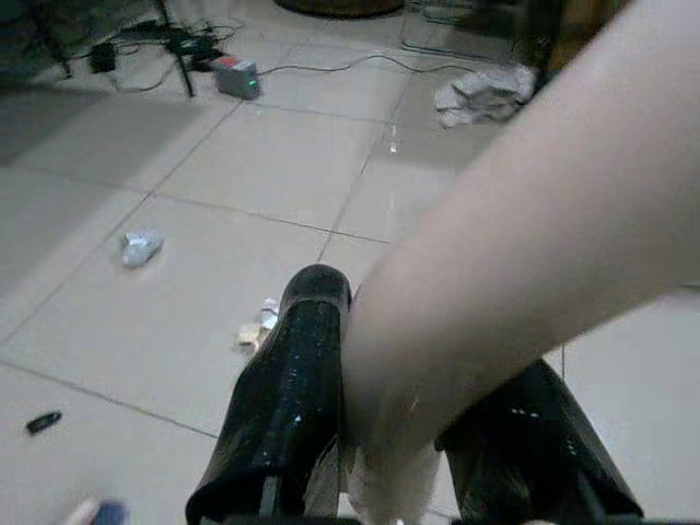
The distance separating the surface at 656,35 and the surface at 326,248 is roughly 95.7 cm.
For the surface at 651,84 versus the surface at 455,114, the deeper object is the surface at 455,114.
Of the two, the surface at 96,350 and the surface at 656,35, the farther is the surface at 96,350.
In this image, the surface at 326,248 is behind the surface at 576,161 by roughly 94.6 cm.
